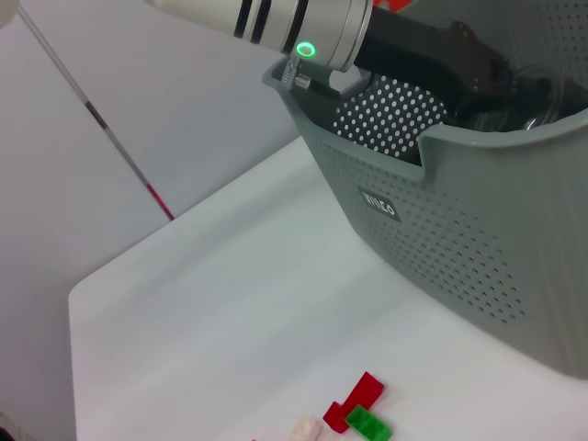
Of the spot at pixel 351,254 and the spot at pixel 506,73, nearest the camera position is the spot at pixel 506,73.
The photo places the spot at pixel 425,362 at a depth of 42.8 cm.
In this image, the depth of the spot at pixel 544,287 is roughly 31.2 cm.
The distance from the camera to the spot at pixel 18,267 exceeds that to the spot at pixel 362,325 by 31.7 cm.
